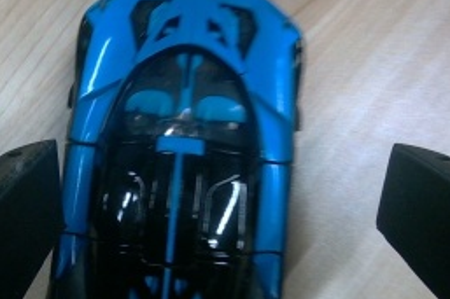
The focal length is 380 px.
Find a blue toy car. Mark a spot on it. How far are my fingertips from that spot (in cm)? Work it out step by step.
Where the fingertips would meet: at (218, 174), depth ~ 11.4 cm
Blue toy car: at (165, 284), depth ~ 9.4 cm
Ahead = object depth - fingertip depth = 9.4 - 11.4 = -2.0 cm
Right of the fingertips ~ -1.5 cm
Down from the fingertips ~ 2.6 cm
Total distance = sqrt(ahead**2 + right**2 + down**2) = sqrt((-2.0)**2 + (-1.5)**2 + 2.6**2) = 3.6 cm
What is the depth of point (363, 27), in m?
0.139
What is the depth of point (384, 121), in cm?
13.3
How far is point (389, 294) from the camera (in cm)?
12.4
